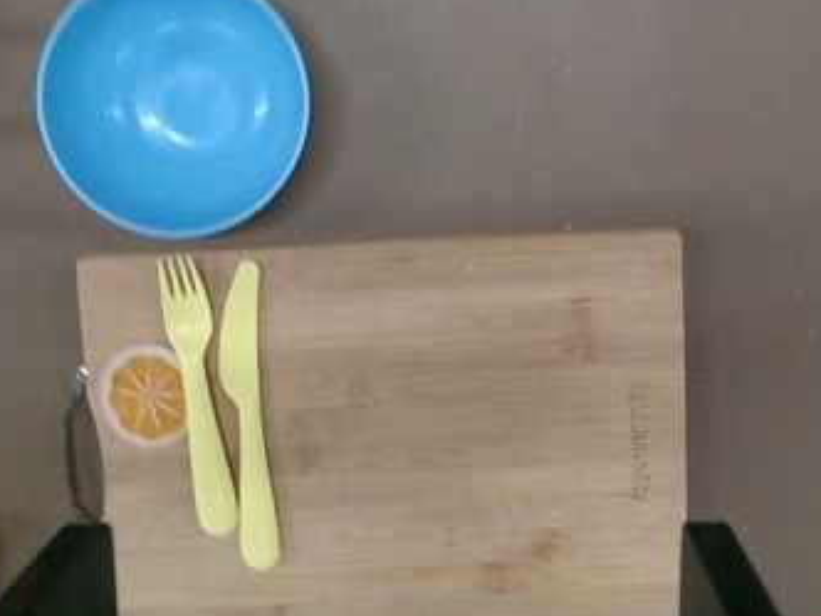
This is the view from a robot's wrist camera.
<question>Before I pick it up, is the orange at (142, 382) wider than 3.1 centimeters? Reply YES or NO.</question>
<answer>YES</answer>
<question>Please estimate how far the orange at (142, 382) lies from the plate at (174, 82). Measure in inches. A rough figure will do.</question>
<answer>approx 6 inches</answer>
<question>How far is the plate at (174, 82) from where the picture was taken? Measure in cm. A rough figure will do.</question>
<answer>The depth is 51 centimeters.</answer>
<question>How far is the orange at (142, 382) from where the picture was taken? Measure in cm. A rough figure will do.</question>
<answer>Its depth is about 52 centimeters.</answer>
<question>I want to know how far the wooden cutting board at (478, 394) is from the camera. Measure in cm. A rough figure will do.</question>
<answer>Estimated at 53 centimeters.</answer>
